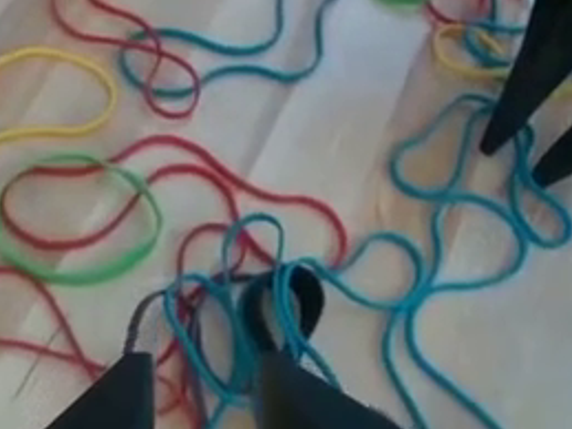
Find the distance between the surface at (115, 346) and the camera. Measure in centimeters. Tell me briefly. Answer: The depth of the surface at (115, 346) is 23.8cm.
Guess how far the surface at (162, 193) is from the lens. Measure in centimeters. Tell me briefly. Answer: Along the camera's viewing axis, the surface at (162, 193) is 27.4cm out.
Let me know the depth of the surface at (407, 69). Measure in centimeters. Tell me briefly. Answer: The depth of the surface at (407, 69) is 35.1cm.
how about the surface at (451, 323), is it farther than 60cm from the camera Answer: Nope
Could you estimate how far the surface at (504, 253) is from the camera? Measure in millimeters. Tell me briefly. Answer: From where the picture was taken, the surface at (504, 253) is about 317mm away.
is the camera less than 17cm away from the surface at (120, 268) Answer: Nope
